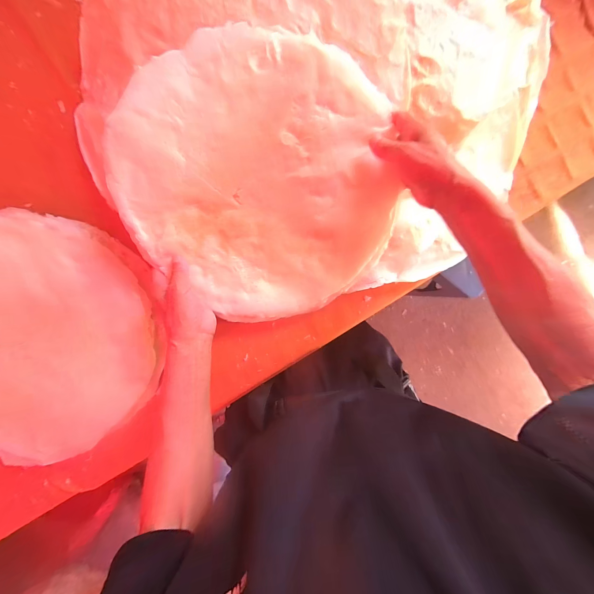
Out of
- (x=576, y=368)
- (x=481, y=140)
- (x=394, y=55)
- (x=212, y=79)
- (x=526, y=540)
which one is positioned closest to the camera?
(x=526, y=540)

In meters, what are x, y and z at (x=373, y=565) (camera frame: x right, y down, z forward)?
(0.046, 0.161, 0.149)

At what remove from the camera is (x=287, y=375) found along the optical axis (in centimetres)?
43.0

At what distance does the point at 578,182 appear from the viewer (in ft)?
1.47

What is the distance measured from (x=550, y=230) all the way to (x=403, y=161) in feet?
5.57

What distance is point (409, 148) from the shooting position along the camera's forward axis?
0.28 metres

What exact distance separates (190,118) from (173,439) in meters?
0.39

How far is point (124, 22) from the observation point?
319 millimetres

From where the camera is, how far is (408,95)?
355 millimetres

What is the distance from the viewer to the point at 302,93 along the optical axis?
320 millimetres

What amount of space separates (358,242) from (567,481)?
0.30 meters

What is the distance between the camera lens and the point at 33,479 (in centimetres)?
42.7

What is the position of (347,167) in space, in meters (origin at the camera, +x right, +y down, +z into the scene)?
(0.069, -0.175, 0.336)

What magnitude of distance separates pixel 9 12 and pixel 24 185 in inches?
8.90

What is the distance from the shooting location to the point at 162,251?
344 mm

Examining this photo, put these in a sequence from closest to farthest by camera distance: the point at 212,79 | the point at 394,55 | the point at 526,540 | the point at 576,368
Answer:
the point at 526,540 < the point at 576,368 < the point at 212,79 < the point at 394,55

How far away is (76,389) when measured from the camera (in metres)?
0.39

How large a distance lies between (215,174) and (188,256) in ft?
0.38

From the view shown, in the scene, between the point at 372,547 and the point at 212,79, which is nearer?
the point at 372,547

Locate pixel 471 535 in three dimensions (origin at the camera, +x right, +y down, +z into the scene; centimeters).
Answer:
(11.2, 15.3, 16.0)

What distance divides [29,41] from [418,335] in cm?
157.7

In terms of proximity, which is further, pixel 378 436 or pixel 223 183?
pixel 223 183

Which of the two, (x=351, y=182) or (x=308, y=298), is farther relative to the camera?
(x=308, y=298)
